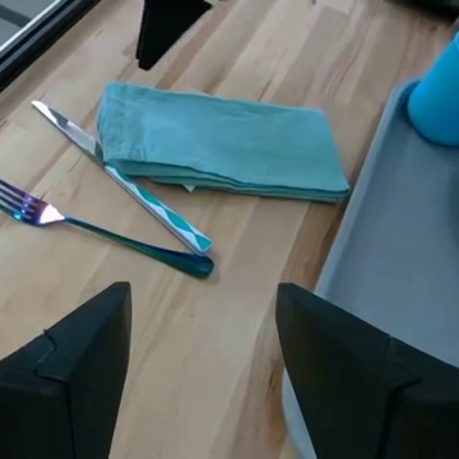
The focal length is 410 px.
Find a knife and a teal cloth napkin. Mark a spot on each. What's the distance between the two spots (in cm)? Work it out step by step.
Knife: pixel (193, 237), depth ≈ 34.8 cm
Teal cloth napkin: pixel (182, 139), depth ≈ 40.7 cm
Offset across the image ≈ 9.6 cm
Depth offset = 40.7 - 34.8 = 5.9 cm
Total distance = √(offset across the image² + depth offset²) = √(9.6² + 5.9²) = 11.3 cm
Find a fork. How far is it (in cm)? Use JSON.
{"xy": [21, 204], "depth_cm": 35.4}
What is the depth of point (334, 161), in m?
0.408
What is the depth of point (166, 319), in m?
0.319
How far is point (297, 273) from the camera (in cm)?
35.2
